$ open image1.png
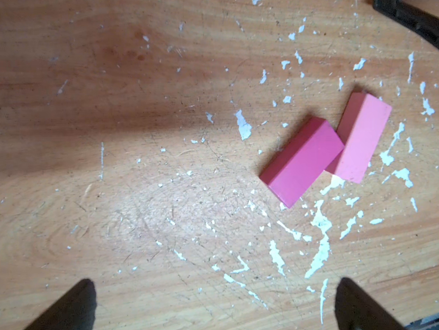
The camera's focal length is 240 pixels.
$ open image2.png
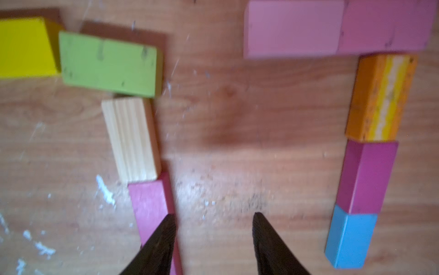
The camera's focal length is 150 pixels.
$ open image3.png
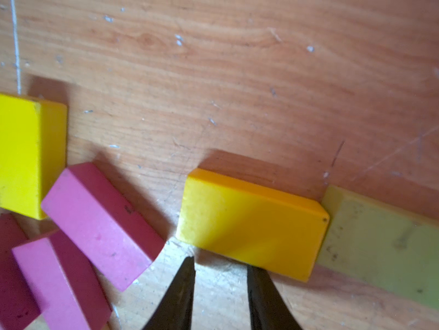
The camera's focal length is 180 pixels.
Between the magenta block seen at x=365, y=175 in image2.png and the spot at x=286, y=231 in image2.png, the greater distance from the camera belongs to the spot at x=286, y=231 in image2.png.
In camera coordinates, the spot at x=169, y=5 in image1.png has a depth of 13.2 cm.
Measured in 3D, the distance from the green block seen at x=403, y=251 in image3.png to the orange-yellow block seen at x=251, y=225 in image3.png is 6.0 cm.
